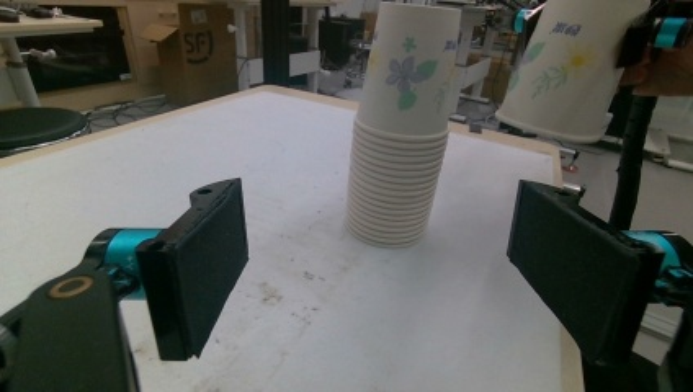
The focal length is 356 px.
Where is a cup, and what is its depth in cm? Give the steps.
Pixel: (565, 68)
Edges: (528, 45), (618, 76)
Size in the image = √((618 − 528)² + (76 − 45)²) = 95 px
Real size ≈ 5.5 cm
Distance from the camera = focal length × real size ÷ size in the image = 356 × 5.5 ÷ 95 = 20.6 cm
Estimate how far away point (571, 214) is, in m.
0.07
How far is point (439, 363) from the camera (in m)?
0.20
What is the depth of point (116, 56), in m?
2.32
